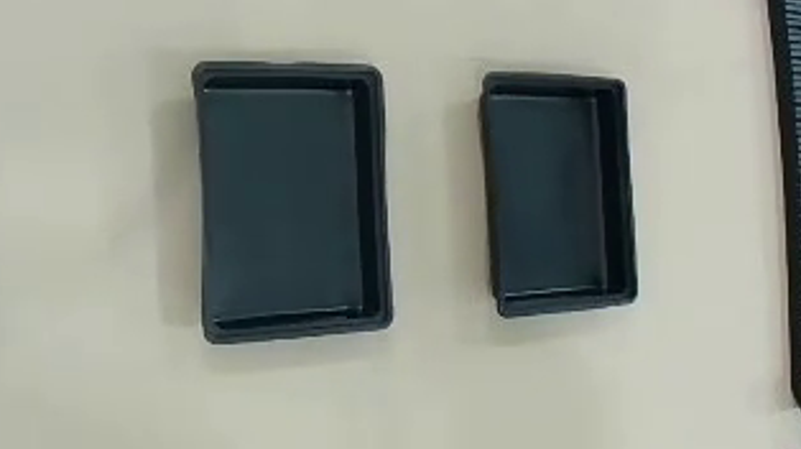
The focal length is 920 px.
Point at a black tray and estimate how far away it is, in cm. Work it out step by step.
Pixel: (292, 133)
Edge pixels: (203, 204), (384, 198)
Apparent size = √((384 − 203)² + (204 − 198)²) = 181 px
Physical size ≈ 13.0 cm
Distance = focal length × physical size / apparent size = 920 × 13.0 / 181 = 66.1 cm
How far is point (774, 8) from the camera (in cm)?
83.9
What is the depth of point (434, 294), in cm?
70.9
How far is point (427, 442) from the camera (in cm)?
71.5
